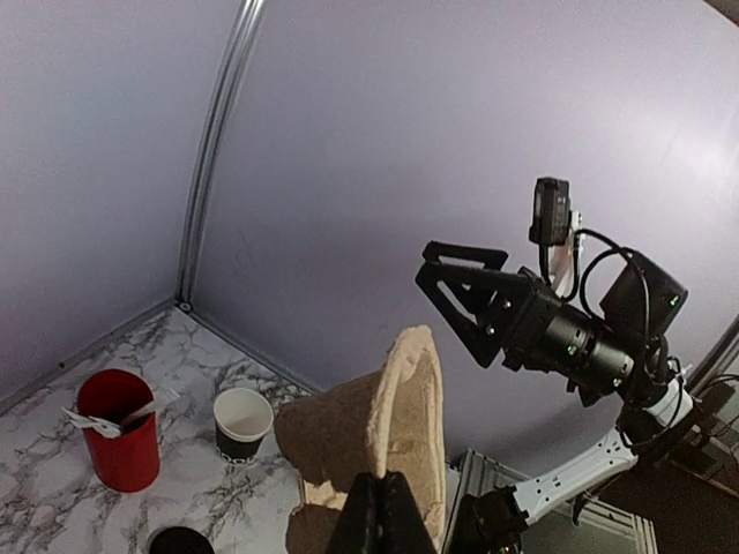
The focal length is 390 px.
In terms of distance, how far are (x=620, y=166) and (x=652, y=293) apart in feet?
1.11

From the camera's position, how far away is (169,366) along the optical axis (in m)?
0.65

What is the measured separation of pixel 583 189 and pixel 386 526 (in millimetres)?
582

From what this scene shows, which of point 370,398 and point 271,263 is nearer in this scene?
point 370,398

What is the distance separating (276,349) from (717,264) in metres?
0.88

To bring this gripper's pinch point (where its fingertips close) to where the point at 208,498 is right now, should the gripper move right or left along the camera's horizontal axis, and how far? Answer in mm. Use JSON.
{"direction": "left", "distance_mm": 248}

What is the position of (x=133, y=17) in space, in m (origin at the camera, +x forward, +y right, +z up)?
(0.377, -0.334, 0.367)

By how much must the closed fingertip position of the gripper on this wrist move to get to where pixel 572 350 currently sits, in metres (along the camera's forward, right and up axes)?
(0.187, 0.154, 0.001)

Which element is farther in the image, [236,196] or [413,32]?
[236,196]

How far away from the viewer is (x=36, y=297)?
44.7 cm

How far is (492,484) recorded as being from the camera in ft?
2.28

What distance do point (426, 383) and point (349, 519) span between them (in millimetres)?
74

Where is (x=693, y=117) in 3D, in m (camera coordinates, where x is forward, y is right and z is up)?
(0.419, 0.481, 0.254)

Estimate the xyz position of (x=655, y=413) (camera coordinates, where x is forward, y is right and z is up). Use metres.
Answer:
(0.336, 0.305, -0.141)

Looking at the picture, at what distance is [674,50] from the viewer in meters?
0.39

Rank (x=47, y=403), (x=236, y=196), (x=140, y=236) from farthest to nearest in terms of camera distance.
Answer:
(x=236, y=196)
(x=140, y=236)
(x=47, y=403)

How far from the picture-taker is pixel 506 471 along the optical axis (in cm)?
73.5

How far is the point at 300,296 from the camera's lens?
0.75 meters

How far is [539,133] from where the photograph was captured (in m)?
0.51

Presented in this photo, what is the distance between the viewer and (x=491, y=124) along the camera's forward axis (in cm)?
53.2

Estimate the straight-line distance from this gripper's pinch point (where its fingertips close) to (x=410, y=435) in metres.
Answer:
0.06

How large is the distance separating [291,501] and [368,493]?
54.7 centimetres

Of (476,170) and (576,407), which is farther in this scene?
(576,407)

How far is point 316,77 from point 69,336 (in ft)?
2.07

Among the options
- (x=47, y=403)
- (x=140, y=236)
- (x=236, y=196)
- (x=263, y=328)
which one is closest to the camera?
(x=47, y=403)

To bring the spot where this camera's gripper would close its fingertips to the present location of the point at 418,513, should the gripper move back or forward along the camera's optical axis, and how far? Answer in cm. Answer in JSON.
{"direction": "back", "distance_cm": 2.1}

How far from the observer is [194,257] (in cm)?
79.6
